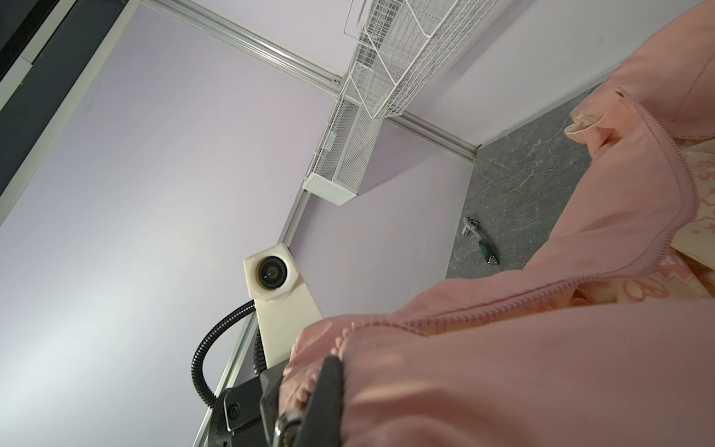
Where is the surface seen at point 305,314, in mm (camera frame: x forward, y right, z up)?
(207, -35, -55)

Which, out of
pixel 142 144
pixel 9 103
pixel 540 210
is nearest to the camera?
pixel 540 210

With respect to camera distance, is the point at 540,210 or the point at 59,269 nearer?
the point at 540,210

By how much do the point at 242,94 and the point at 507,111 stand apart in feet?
2.04

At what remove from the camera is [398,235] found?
2.586ft

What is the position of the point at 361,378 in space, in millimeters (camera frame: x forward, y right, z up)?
(89, 1, -39)

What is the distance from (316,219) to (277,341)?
1.808ft

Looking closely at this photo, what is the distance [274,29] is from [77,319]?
0.70m

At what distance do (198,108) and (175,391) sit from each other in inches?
22.41

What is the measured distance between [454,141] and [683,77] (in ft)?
1.60

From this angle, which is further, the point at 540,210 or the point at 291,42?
the point at 291,42

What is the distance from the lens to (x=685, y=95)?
0.38 m

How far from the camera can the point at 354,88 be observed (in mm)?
661

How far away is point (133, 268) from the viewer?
24.65 inches

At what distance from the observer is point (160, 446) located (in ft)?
2.00

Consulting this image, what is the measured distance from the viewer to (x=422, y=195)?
82.0cm

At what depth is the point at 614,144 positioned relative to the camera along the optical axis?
1.219 ft

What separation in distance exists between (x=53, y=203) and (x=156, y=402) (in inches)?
16.98

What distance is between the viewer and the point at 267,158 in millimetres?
718

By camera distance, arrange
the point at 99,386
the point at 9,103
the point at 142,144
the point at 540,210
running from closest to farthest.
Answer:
the point at 540,210 → the point at 99,386 → the point at 142,144 → the point at 9,103

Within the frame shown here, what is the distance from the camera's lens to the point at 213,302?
658 millimetres

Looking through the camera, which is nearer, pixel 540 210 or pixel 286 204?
pixel 540 210

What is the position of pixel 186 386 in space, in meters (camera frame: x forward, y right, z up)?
(0.629, -0.344, -0.302)
